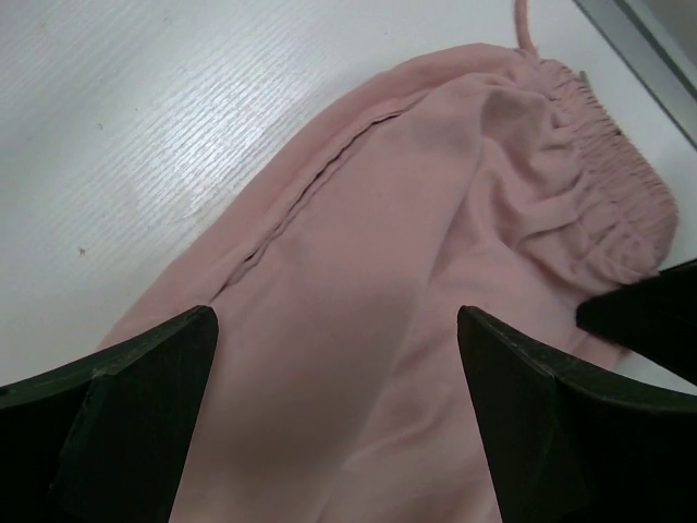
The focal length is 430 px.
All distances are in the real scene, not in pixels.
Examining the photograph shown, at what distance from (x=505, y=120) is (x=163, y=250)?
0.549 feet

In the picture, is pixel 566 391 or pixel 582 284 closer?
pixel 566 391

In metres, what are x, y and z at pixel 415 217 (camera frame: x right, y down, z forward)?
(0.027, -0.021, 0.179)

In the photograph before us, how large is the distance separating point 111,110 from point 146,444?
152mm

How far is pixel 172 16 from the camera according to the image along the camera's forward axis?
0.633 feet

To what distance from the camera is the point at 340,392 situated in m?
0.172

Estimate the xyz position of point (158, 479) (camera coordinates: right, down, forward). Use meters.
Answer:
(-0.048, 0.053, 0.105)

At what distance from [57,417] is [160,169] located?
14.5 centimetres

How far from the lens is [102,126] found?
185mm

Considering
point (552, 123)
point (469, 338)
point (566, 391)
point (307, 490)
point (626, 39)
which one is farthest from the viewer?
point (626, 39)

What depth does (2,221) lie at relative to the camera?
175 millimetres

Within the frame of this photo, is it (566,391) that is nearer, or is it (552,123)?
(566,391)

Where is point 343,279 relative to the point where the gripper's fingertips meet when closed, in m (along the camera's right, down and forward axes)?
(0.003, -0.012, 0.020)

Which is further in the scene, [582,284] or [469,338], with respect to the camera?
[582,284]

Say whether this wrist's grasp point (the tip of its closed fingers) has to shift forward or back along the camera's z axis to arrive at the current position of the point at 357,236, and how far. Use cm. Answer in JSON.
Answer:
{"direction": "forward", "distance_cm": 2.4}

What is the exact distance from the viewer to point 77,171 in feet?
0.598

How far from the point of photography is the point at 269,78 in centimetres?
20.3

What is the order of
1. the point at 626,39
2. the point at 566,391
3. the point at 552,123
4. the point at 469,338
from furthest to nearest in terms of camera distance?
the point at 626,39
the point at 552,123
the point at 469,338
the point at 566,391

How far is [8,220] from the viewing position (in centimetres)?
17.6

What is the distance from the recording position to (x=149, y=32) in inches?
7.50

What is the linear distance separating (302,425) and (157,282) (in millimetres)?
80

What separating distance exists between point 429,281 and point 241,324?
0.280 feet

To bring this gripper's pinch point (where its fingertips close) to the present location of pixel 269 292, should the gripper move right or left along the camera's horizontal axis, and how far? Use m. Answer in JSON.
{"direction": "left", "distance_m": 0.026}

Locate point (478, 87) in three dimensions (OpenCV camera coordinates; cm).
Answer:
(5.6, -7.9, 18.7)

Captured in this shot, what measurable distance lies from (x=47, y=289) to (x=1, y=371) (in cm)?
3.7

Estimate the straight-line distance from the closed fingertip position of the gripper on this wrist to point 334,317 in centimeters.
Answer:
2.0

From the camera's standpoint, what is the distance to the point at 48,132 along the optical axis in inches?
7.08
